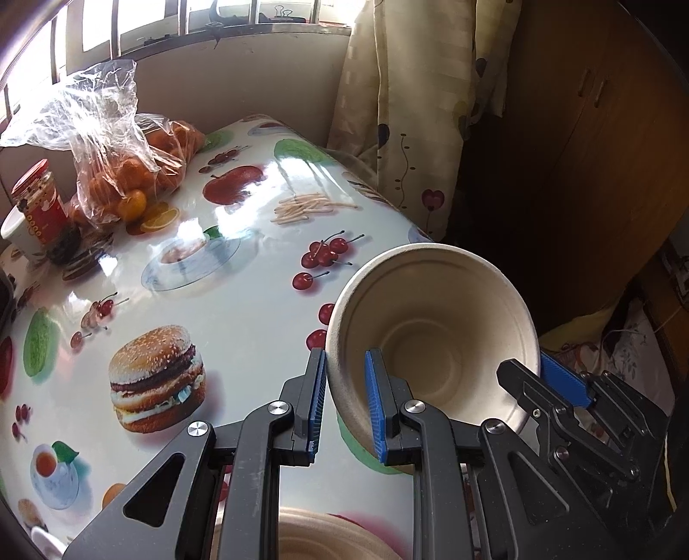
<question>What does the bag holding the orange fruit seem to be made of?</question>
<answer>Clear thin plastic</answer>
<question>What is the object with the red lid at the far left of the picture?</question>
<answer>A jar with a red label</answer>
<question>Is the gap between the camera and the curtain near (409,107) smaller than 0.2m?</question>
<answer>no</answer>
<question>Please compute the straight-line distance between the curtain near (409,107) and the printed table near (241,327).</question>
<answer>roughly 0.396m</answer>
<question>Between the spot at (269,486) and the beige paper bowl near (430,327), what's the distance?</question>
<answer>roughly 0.147m</answer>
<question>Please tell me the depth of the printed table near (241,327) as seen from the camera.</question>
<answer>roughly 0.198m</answer>
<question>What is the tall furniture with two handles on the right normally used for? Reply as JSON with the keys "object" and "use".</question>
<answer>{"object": "cupboard", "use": "storing clothes or other belongings"}</answer>
